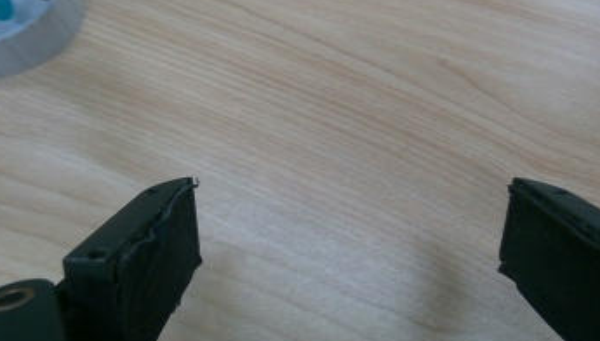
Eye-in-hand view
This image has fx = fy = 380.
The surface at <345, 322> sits 110 mm from the camera.
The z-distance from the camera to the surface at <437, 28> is 157 mm.
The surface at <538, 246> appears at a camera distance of 78 mm.
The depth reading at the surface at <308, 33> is 156 mm.
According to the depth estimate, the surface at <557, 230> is 72 mm from the camera.
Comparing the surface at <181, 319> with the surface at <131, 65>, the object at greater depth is the surface at <131, 65>.
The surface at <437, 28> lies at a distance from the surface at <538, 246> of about 110 mm.
